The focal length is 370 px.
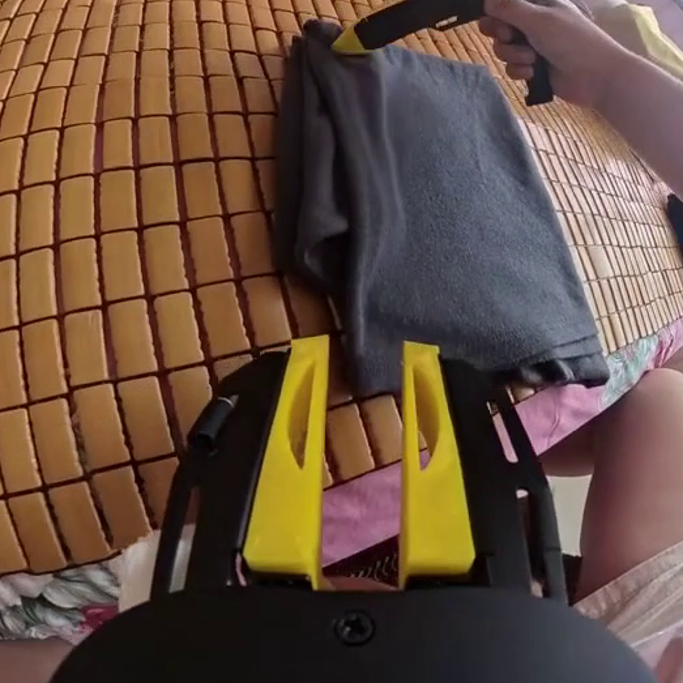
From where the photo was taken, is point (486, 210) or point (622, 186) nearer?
point (486, 210)

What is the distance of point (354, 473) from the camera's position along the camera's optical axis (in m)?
0.17

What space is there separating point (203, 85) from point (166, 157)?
63mm

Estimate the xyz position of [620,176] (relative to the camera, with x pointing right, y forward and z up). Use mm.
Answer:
(397, 399, 238)

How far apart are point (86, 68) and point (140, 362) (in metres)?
0.19

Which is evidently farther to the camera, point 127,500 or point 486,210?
point 486,210

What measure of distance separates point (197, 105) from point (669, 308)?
0.57 meters

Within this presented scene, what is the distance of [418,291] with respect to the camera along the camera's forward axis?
208 mm

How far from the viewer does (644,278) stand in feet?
1.17

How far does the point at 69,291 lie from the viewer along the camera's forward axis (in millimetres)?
141

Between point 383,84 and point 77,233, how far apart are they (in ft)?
0.72

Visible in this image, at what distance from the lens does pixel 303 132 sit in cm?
19.9

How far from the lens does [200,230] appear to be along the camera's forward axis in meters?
0.17

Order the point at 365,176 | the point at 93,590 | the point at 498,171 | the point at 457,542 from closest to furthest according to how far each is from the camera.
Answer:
the point at 457,542
the point at 93,590
the point at 365,176
the point at 498,171

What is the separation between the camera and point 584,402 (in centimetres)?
27.7

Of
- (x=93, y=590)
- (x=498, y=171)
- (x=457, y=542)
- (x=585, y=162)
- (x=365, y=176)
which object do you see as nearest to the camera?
(x=457, y=542)

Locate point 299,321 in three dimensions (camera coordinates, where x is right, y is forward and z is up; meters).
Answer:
(-0.021, 0.179, 0.010)

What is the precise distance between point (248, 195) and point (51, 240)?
10.3 centimetres

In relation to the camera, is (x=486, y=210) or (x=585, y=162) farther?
(x=585, y=162)

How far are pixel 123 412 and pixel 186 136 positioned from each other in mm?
146

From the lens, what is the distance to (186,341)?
15.7 centimetres

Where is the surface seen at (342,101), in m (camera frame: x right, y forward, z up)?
(-0.001, 0.205, 0.152)

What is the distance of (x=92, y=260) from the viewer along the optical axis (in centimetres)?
14.8
